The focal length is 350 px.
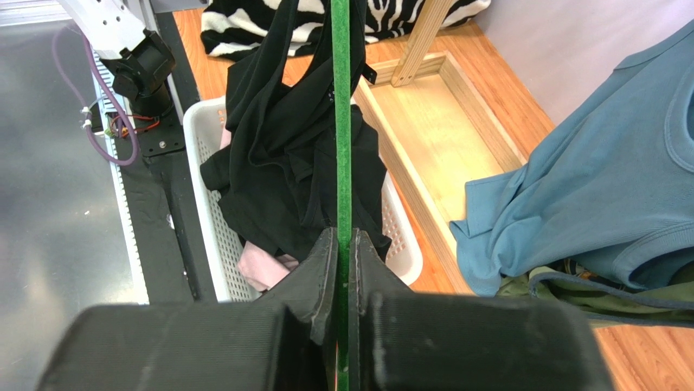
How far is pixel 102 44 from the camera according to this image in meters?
0.461

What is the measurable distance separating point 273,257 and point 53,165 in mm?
397

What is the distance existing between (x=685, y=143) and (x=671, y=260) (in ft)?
0.340

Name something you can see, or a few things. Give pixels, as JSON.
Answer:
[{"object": "green hanger", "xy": [340, 122]}]

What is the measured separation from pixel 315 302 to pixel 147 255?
1.711 feet

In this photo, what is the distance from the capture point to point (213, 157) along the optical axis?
46.4 cm

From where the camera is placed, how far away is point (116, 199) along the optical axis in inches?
21.12

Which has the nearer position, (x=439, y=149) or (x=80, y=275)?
(x=80, y=275)

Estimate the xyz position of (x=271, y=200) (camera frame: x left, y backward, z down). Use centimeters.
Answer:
(8.8, -43.1, 0.8)

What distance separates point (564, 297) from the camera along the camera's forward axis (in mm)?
405

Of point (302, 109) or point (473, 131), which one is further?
point (473, 131)

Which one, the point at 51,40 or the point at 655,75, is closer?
the point at 655,75

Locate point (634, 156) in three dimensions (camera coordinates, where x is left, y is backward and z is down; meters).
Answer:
(-0.309, -0.367, -0.040)

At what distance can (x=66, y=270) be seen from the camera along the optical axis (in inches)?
18.97

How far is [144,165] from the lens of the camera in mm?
565

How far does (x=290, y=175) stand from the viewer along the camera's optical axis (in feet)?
1.379

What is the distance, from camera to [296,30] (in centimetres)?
71.0

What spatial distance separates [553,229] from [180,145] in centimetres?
58.1
